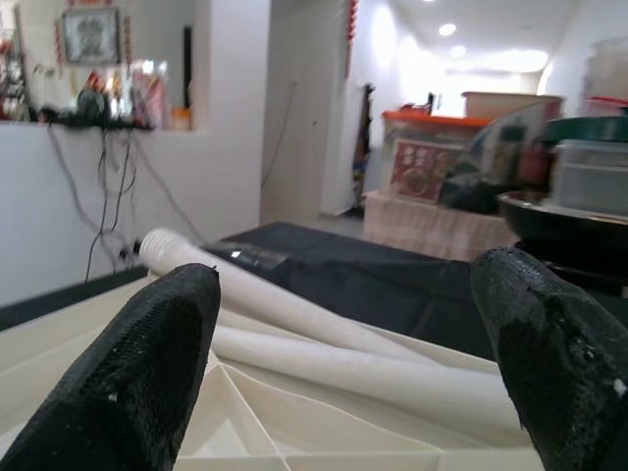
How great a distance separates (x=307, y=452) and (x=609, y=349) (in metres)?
0.22

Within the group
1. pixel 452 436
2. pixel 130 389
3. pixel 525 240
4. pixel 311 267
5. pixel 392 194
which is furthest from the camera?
pixel 392 194

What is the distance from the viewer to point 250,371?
12.08 inches

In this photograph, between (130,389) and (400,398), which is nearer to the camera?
(130,389)

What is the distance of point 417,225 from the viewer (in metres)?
1.22

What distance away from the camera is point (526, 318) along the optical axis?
7.7cm

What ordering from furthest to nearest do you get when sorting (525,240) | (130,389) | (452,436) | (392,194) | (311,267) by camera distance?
(392,194), (525,240), (311,267), (452,436), (130,389)

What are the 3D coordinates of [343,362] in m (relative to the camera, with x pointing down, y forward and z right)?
(0.095, 0.290, 0.021)

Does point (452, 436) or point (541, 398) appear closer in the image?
point (541, 398)

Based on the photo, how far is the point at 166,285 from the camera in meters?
0.08

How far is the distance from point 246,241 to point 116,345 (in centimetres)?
67.6

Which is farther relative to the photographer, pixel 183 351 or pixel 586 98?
pixel 586 98

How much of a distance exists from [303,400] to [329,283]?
29.4cm

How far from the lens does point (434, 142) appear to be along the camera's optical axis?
46.43 inches

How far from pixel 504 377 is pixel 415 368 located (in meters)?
0.21

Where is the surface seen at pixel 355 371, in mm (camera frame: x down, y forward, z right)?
(100, 285, 29)

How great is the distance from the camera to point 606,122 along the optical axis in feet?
2.72

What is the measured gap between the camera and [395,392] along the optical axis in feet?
0.89

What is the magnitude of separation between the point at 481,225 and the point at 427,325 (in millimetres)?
757

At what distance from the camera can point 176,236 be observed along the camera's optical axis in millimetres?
440

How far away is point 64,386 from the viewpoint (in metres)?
0.06

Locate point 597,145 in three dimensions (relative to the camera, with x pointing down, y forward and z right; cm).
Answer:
(-18.1, 83.4, 59.1)

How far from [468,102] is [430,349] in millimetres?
1031
